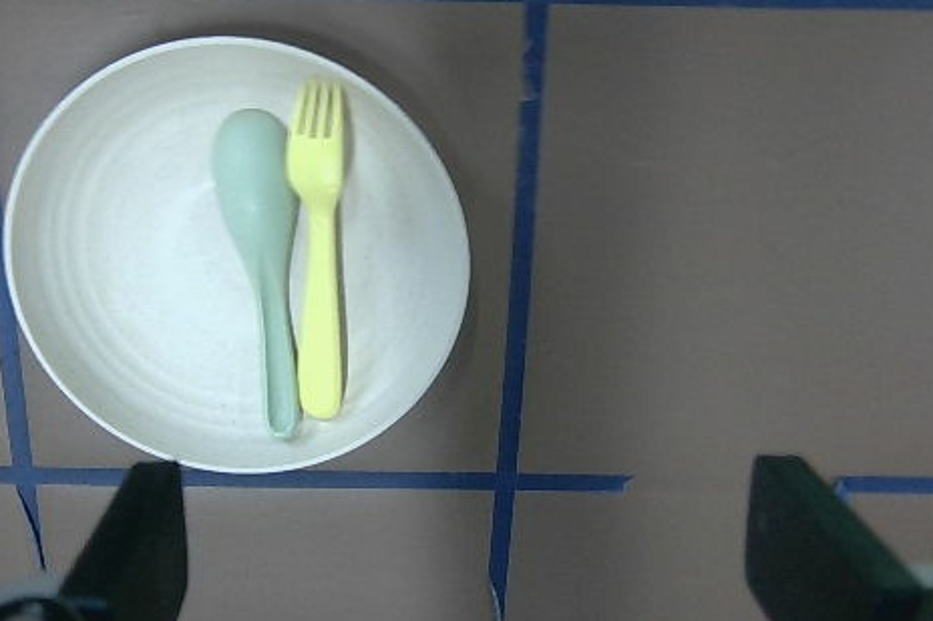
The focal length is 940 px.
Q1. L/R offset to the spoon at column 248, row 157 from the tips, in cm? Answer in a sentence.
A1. The side-to-side move that centers the gripper on the spoon at column 248, row 157 is 8.1 cm left.

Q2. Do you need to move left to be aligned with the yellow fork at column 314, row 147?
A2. Yes.

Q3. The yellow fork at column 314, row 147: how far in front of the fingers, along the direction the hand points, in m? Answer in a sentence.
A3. The gripper's remaining advance to be level with the yellow fork at column 314, row 147 is 0.248 m.

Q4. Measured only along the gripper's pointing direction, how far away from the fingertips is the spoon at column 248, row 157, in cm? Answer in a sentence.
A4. The spoon at column 248, row 157 lies ahead of the gripper tips, along the gripper axis, by 25.5 cm.

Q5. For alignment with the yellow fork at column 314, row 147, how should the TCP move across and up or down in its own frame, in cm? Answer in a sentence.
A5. The sideways and vertical offset from the gripper's axis to the yellow fork at column 314, row 147 is 5.2 cm left and 3.4 cm up.

